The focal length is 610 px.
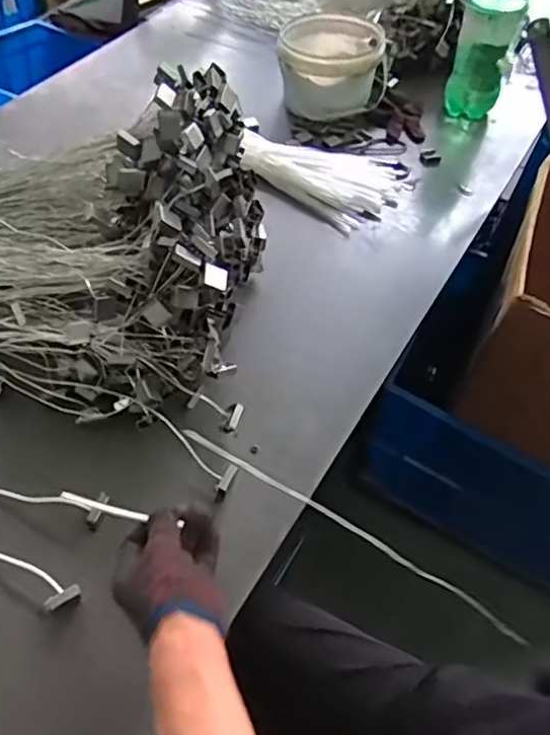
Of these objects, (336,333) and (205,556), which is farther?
(336,333)

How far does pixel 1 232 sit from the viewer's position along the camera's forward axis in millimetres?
897

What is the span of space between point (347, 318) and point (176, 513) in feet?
1.47

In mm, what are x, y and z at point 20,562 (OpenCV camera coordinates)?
(-269, 205, 638)

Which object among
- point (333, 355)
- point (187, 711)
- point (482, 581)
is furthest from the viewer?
point (482, 581)

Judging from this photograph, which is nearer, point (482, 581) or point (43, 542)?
point (43, 542)

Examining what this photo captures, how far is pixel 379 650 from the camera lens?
0.64m

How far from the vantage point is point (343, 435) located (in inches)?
32.25

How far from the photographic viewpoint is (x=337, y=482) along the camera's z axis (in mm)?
1558

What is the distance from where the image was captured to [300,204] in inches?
42.31

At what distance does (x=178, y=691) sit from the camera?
43.7 cm

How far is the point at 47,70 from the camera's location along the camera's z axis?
6.304ft

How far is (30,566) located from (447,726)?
42.4 centimetres

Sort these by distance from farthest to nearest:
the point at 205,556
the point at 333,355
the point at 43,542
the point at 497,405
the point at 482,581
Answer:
the point at 482,581 > the point at 497,405 > the point at 333,355 > the point at 43,542 > the point at 205,556

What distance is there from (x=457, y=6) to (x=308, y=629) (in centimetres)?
133.3

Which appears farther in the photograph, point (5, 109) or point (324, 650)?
point (5, 109)

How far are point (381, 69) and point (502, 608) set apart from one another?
4.208 ft

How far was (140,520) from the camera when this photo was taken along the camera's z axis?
57.3 cm

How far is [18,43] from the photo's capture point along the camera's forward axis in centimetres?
186.1

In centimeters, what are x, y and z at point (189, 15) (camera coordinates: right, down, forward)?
(-24.2, -100.3, 166.3)

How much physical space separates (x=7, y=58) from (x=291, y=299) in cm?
159.1

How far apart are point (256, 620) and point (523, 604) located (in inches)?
44.39

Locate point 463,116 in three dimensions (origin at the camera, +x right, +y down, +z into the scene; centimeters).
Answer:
(39.9, -53.4, 128.9)
